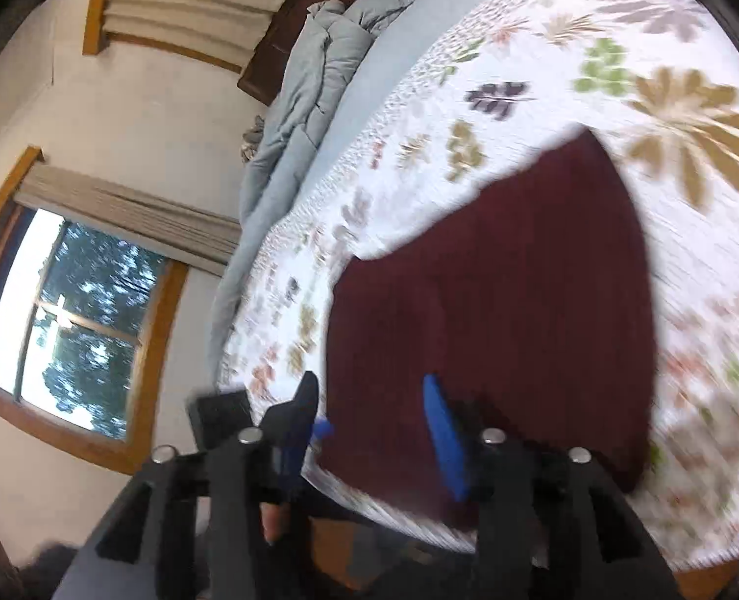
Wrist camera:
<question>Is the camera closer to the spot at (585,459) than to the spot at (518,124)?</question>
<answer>yes</answer>
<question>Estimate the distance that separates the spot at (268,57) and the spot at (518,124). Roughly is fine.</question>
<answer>2091 mm</answer>
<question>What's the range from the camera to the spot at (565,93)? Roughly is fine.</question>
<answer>183 mm</answer>
